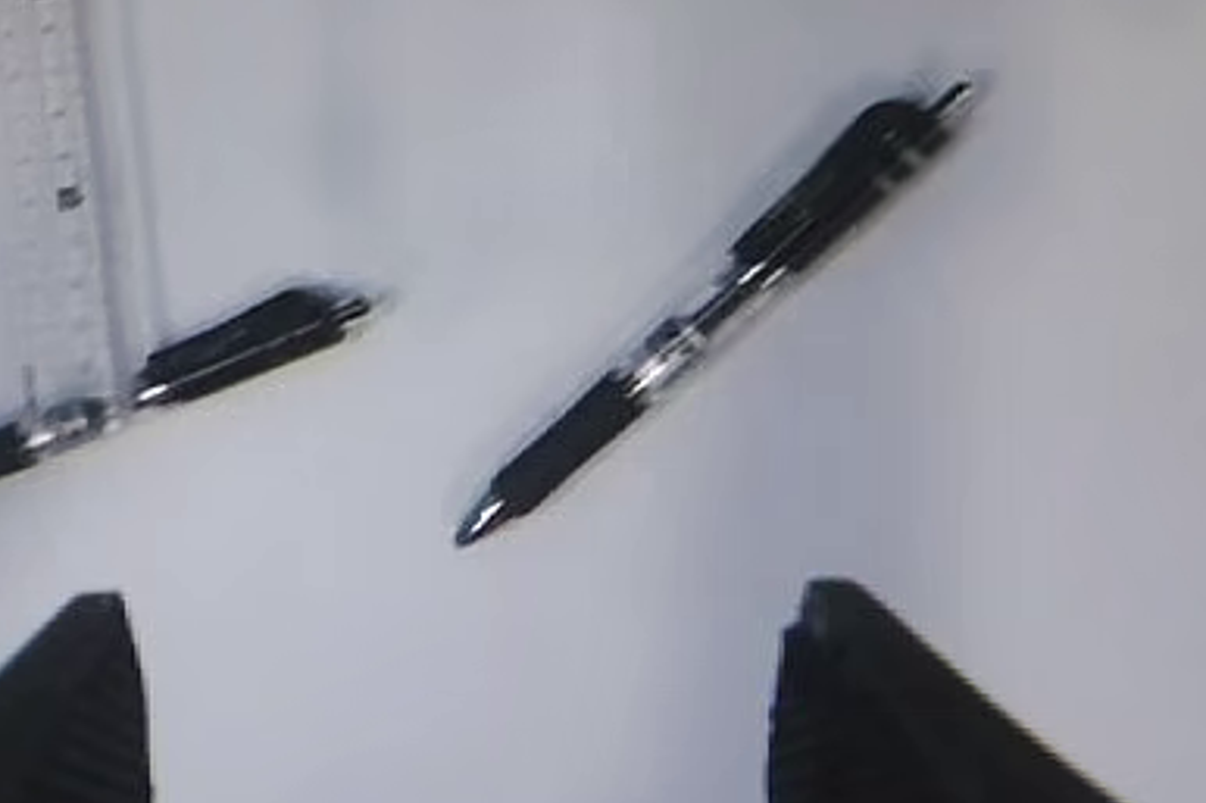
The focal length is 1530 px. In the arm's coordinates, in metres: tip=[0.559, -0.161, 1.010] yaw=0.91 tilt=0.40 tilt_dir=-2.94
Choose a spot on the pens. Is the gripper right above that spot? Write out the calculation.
Pens: at (707, 310)
Going straight down, the gripper lands at: (734, 264)
Offset right in the image ≈ -0.006 m
Offset up in the image ≈ -0.010 m
Image right, in the arm's axes = (cos(yaw), sin(yaw)) = (cos(0.91), sin(0.91)) = (0.614, 0.790)
Image up, in the arm's axes = (-sin(yaw), cos(yaw)) = (-0.790, 0.614)
Move = offset right × image right + offset up × image up = -0.006 × (0.614, 0.790) + (-0.010) × (-0.790, 0.614) = (0.004, -0.011) m
Target = tip + move = (0.559, -0.161) + (0.004, -0.011) = (0.563, -0.172) m
Length of the move = √(0.004² + (-0.011)²) = 0.012 m
Lined up (within 0.02 m)? 0.012 < 0.02, so yes
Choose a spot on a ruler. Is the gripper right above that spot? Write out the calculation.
Ruler: at (54, 92)
Going straight down, the gripper lands at: (734, 264)
Offset right in the image ≈ -0.165 m
Offset up in the image ≈ 0.034 m
Image right, in the arm's axes = (cos(yaw), sin(yaw)) = (cos(0.91), sin(0.91)) = (0.614, 0.790)
Image up, in the arm's axes = (-sin(yaw), cos(yaw)) = (-0.790, 0.614)
Move = offset right × image right + offset up × image up = -0.165 × (0.614, 0.790) + 0.034 × (-0.790, 0.614) = (-0.128, -0.109) m
Target = tip + move = (0.559, -0.161) + (-0.128, -0.109) = (0.431, -0.270) m
Length of the move = √((-0.128)² + (-0.109)²) = 0.168 m
Lined up (within 0.02 m)? 0.168 ≥ 0.02, so no
